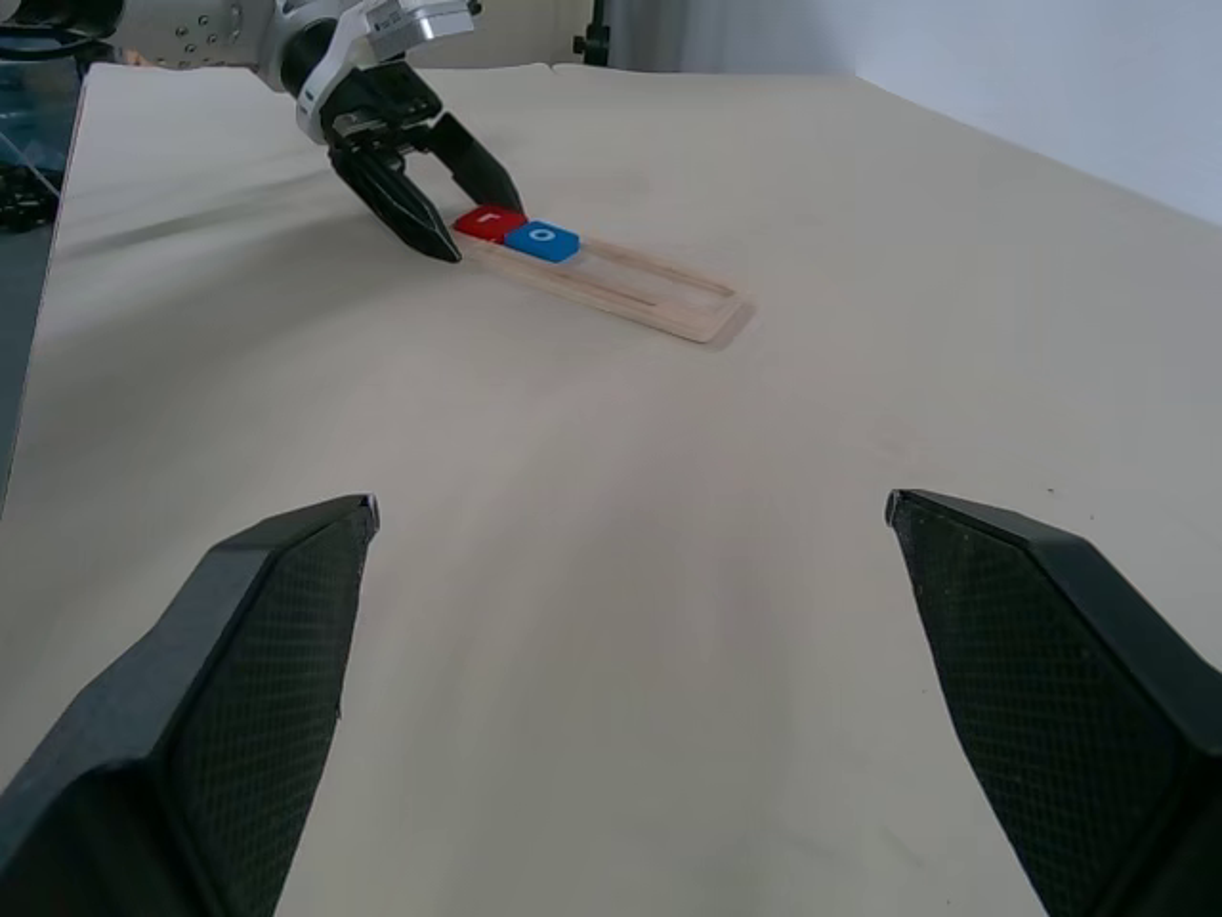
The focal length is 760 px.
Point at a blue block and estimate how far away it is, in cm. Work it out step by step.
Pixel: (541, 239)
Edges: (515, 231), (577, 252)
Span in the image = sqrt((577 - 515)^2 + (252 - 231)^2) = 65 px
Real span: about 3.5 cm
Depth = focal length * real span / span in the image = 760 * 3.5 / 65 = 40.9 cm
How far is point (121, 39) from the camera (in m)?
0.34
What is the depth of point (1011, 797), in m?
0.07
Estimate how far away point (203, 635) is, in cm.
6.3
